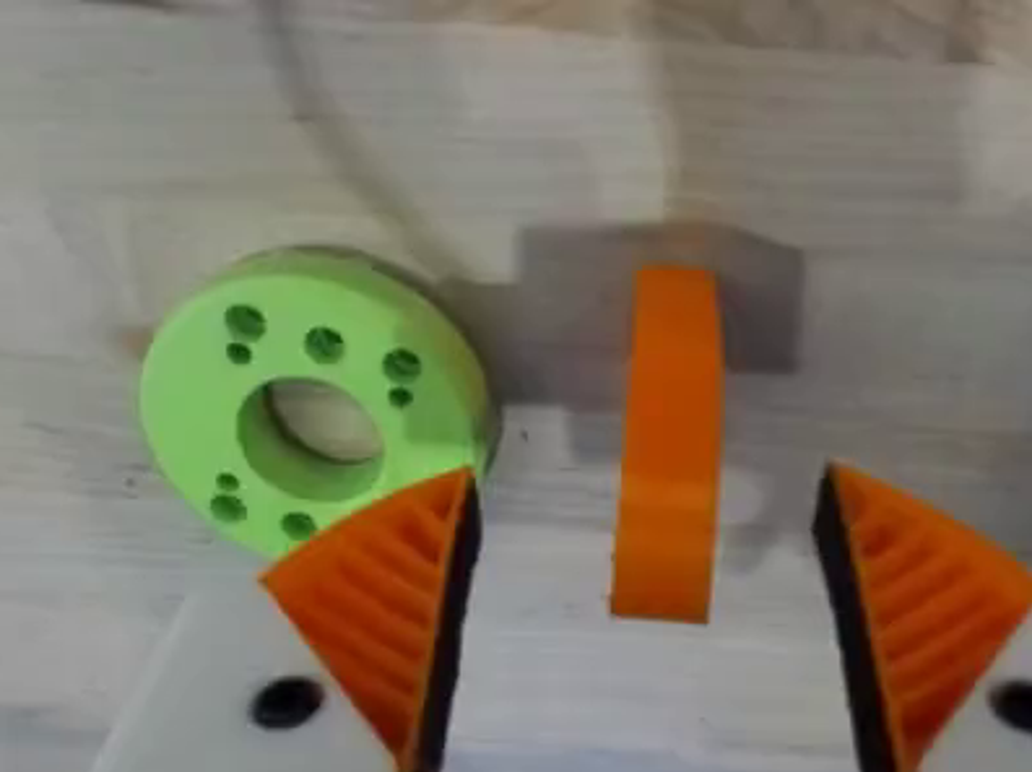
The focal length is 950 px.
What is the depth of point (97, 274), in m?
0.245
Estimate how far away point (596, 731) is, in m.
0.329
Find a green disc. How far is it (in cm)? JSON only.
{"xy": [300, 315], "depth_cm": 22.7}
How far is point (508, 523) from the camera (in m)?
0.283
